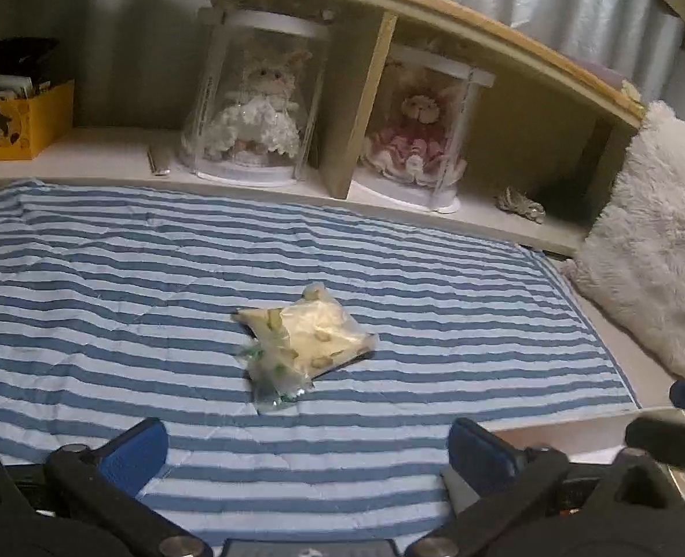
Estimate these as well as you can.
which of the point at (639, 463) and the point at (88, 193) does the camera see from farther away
The point at (88, 193).
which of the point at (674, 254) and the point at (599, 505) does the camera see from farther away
The point at (674, 254).
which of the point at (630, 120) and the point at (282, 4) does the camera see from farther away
The point at (630, 120).
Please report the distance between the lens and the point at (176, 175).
50.0 centimeters.
